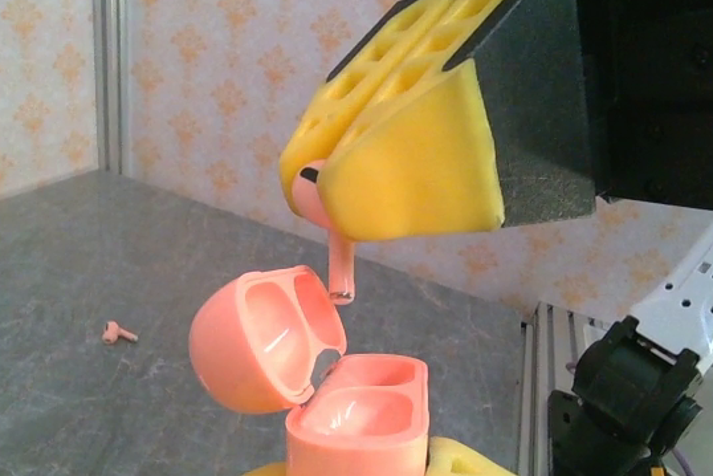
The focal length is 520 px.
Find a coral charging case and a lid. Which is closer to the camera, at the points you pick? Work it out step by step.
Coral charging case: pixel (259, 337), depth ~ 7.3 cm
Lid: pixel (290, 314), depth ~ 9.4 cm
Depths: 7.3 < 9.4
Closer: coral charging case
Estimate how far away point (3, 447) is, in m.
0.380
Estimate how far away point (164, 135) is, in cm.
84.3
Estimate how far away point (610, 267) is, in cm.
70.4
